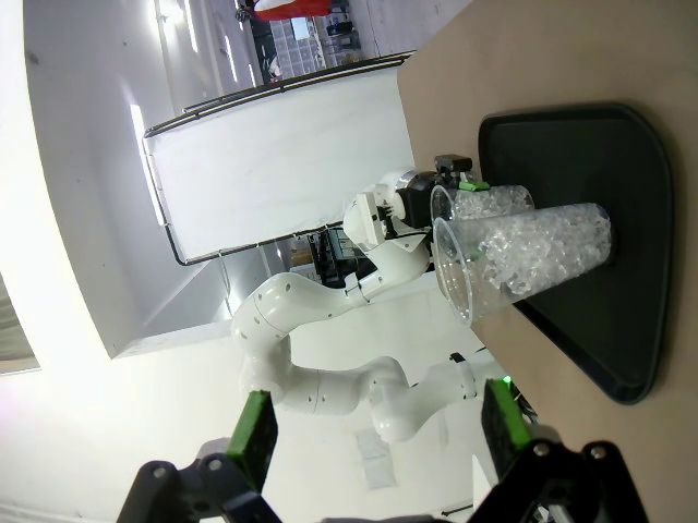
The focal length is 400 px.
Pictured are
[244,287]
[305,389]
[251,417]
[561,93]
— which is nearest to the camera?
[251,417]

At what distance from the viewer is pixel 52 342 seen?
2050mm

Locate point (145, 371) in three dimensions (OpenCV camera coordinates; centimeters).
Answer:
(-123.2, 58.4, 209.0)

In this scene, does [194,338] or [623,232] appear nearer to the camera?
[623,232]

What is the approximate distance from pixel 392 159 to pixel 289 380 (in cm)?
183.6

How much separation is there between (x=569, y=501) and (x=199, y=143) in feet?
8.626

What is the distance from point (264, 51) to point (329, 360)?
23.149 ft

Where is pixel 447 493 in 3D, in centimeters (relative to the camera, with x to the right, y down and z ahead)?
(69.7, 155.5, 241.8)

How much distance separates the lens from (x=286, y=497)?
2368 mm

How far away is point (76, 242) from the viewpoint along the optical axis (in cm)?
204.0

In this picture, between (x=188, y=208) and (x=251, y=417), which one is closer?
(x=251, y=417)

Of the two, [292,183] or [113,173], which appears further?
[113,173]

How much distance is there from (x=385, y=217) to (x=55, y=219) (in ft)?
7.332

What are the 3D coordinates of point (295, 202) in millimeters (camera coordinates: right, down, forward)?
(-342, -452, 2397)

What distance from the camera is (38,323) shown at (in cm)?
201.7

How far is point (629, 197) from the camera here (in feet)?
0.820

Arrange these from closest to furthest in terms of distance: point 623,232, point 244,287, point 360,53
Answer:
point 623,232 → point 244,287 → point 360,53

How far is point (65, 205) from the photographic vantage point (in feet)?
6.458

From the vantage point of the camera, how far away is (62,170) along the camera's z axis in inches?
77.19

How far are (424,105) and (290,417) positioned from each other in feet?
6.422

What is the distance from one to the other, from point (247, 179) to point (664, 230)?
2.389 metres

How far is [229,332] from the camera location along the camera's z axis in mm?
2078

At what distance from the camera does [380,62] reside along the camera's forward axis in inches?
88.81
